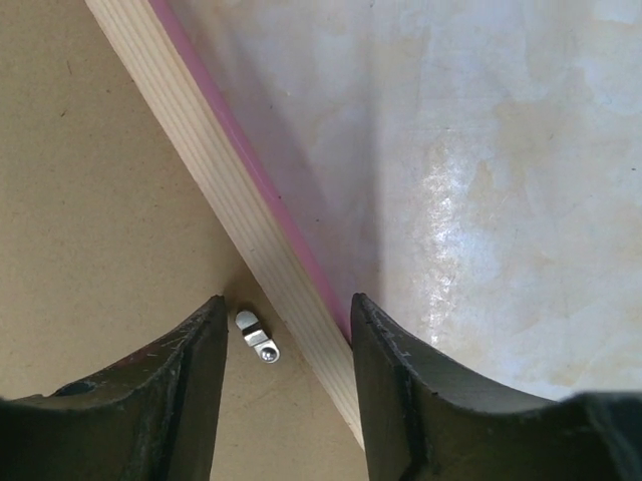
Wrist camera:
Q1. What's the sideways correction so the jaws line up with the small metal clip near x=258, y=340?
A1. It comes to 0.012m to the left.

